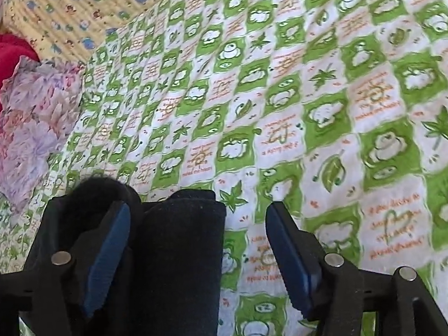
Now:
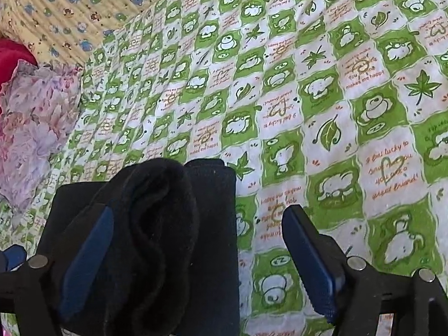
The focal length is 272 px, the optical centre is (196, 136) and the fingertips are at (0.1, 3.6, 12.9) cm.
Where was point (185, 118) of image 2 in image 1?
[181, 133]
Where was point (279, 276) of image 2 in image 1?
[262, 323]
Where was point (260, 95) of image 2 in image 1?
[261, 116]
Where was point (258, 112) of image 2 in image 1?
[257, 136]
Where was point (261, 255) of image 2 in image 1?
[246, 298]
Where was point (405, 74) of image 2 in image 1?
[424, 109]
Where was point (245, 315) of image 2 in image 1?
out of view
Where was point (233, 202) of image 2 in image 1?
[221, 235]
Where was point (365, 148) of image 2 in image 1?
[370, 195]
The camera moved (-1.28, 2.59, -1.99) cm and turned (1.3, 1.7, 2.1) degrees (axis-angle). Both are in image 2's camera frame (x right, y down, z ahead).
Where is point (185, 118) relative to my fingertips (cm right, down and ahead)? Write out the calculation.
Same point in image 1: (181, 133)
Lens distortion: small
Corrected for the turn = (181, 133) rotated by (-1.3, -1.7, -2.1) degrees = (173, 140)
Disparity in y = 140 - 118 = 22 px
Pixels from centre = 140 - 136 = 4 px
Depth = (focal length * move down - pixels from centre * move ahead) / disparity = (272 * 2.59 - 4 * (-1.99)) / 22 = (704.48 - (-7.96)) / 22 = 712.44 / 22 = 32.4 cm
Right of the camera = (x - centre x) * depth / focal length = (185 - 196) * 32.4 / 272 = -1.3 cm
Down from the camera = (y - centre y) * depth / focal length = (118 - 136) * 32.4 / 272 = -2.1 cm
From the fingertips = (right, down, depth) - fingertips = (-1.3, -2.1, 32.4) - (0.1, 3.6, 12.9) = (-1.4, -5.7, 19.5) cm
Between the fingers? no
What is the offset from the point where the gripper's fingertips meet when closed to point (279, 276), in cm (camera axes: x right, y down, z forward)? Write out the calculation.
Same point in image 1: (262, 323)
Lens distortion: too large to triangulate
Depth ≈ 15.2 cm
Right of the camera ≈ 5.3 cm
Down from the camera ≈ 9.0 cm
From the fingertips = (right, down, depth) - fingertips = (5.3, 9.0, 15.2) - (0.1, 3.6, 12.9) = (5.2, 5.4, 2.3) cm
Between the fingers? no
